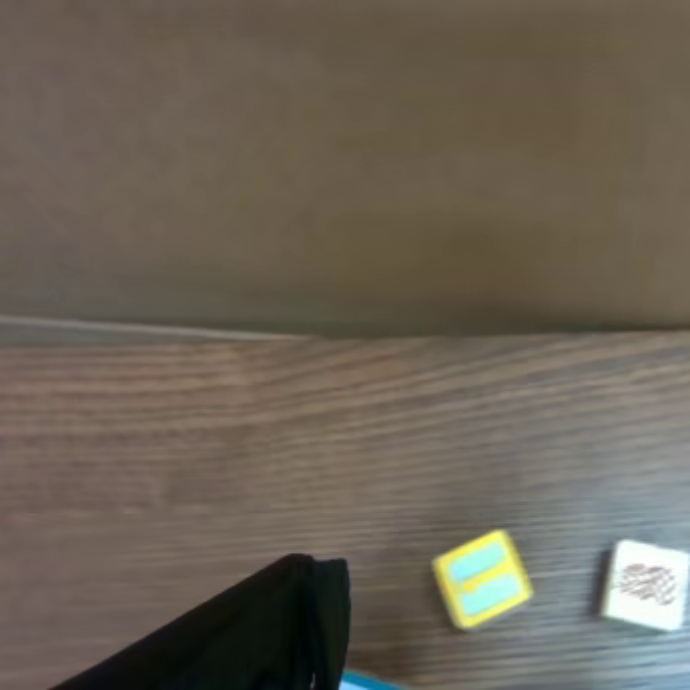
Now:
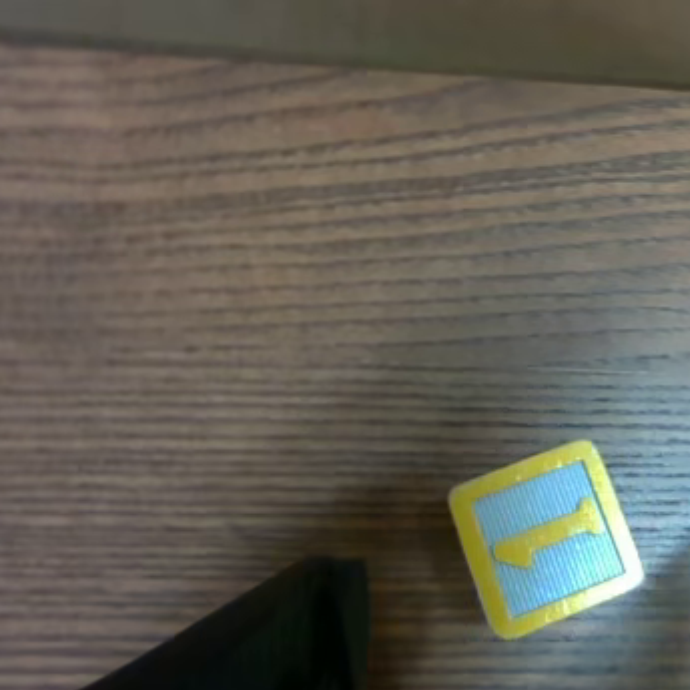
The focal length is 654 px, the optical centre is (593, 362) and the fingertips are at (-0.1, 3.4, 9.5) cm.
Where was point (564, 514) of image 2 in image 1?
[491, 566]
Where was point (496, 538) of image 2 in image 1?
[456, 580]
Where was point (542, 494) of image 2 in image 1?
[479, 557]
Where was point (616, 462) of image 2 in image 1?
[525, 543]
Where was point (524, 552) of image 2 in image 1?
[472, 586]
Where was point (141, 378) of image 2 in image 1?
[271, 519]
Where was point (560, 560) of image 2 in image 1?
[489, 588]
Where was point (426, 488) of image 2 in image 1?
[424, 565]
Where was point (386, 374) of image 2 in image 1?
[400, 506]
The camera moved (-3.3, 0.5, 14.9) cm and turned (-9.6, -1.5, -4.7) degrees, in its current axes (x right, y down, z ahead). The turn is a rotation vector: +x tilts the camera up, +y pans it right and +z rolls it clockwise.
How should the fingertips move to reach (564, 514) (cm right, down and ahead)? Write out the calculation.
In image 1: (491, 566)
Lens distortion: small
Corrected for the turn = (491, 566) rotated by (9.6, 1.5, 4.7) degrees = (500, 442)
Parallax in y = 442 - 514 = -72 px
Pixels from centre = 442 - 362 = 80 px
Depth = (focal length · move down - pixels from centre · move ahead) / parallax = (654 · 0.5 - 80 · 14.9) / (-72) = (327 - 1192) / (-72) = -865 / (-72) = 12.0 cm
Right of the camera = (x - centre x) · depth / focal length = (564 - 593) · 12.0 / 654 = -0.5 cm
Down from the camera = (y - centre y) · depth / focal length = (514 - 362) · 12.0 / 654 = 2.8 cm
Offset = (right, down, depth) - fingertips = (-0.5, 2.8, 12.0) - (-0.1, 3.4, 9.5) = (-0.4, -0.6, 2.5) cm
Would the fingertips close on that exact spot? no
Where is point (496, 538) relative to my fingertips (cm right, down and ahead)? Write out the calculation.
In image 1: (456, 580)
Lens distortion: small
Corrected for the turn = (456, 580) rotated by (9.6, 1.5, 4.7) degrees = (466, 452)
Parallax in y = 452 - 538 = -86 px
Pixels from centre = 452 - 362 = 90 px
Depth = (focal length · move down - pixels from centre · move ahead) / parallax = (654 · 0.5 - 90 · 14.9) / (-86) = (327 - 1341) / (-86) = -1014 / (-86) = 11.8 cm
Right of the camera = (x - centre x) · depth / focal length = (496 - 593) · 11.8 / 654 = -1.8 cm
Down from the camera = (y - centre y) · depth / focal length = (538 - 362) · 11.8 / 654 = 3.2 cm
Offset = (right, down, depth) - fingertips = (-1.8, 3.2, 11.8) - (-0.1, 3.4, 9.5) = (-1.7, -0.2, 2.3) cm
Would the fingertips close on that exact spot? no
